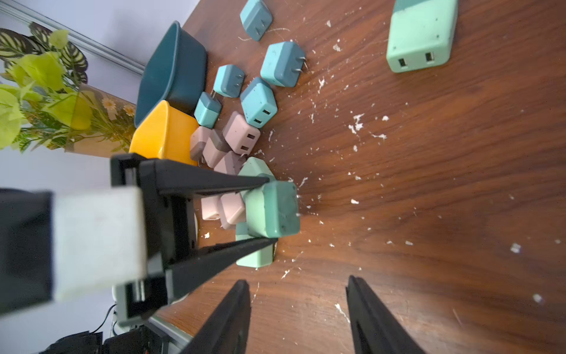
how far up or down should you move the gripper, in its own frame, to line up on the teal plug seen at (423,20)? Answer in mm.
That's 120 millimetres up, gripper frame.
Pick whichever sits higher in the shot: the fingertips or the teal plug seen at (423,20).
In the shot, the teal plug seen at (423,20) appears higher than the fingertips.
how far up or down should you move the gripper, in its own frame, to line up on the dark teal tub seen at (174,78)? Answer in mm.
That's 79 millimetres up, gripper frame.
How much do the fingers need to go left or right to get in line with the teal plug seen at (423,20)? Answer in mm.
About 93 millimetres to the right.
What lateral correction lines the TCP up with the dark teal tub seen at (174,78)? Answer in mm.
227 millimetres to the left, roughly.
